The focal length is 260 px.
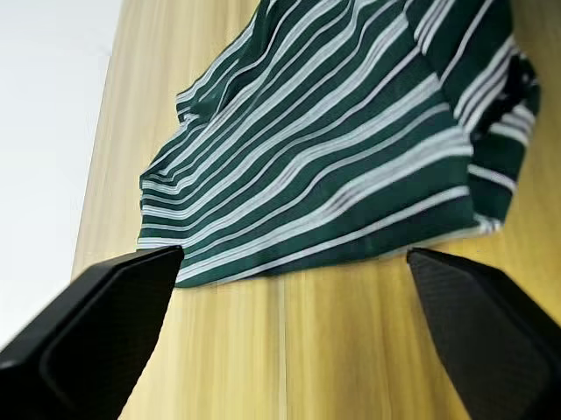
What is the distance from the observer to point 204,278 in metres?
0.231

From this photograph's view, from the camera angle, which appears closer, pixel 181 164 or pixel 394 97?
pixel 394 97

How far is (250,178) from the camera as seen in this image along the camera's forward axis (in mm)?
218

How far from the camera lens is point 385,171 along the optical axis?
140mm

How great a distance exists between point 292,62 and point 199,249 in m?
0.178

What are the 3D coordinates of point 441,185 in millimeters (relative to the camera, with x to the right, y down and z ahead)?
(70, -19, 119)

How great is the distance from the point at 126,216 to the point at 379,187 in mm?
421

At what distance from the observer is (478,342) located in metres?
0.061

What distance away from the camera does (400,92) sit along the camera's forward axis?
0.143 metres

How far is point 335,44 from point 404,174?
0.113 meters

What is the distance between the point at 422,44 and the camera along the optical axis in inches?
5.33

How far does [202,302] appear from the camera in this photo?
0.232 m

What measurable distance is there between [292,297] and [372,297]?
0.052 meters

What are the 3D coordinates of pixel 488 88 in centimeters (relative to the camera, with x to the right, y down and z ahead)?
(8.7, -6.0, 11.3)

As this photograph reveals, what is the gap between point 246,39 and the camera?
0.254 m

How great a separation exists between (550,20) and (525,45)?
0.51 inches

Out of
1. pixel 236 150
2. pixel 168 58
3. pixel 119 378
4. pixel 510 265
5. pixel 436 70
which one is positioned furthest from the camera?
pixel 168 58

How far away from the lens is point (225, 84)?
0.271 metres

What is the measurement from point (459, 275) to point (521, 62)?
0.107 m

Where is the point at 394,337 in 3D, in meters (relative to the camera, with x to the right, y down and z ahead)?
(0.051, 0.050, 0.122)

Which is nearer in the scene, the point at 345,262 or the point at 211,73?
the point at 345,262

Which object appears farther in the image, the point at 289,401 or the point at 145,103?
the point at 145,103

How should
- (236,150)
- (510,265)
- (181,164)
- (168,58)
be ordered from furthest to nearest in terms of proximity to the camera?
1. (168,58)
2. (181,164)
3. (236,150)
4. (510,265)
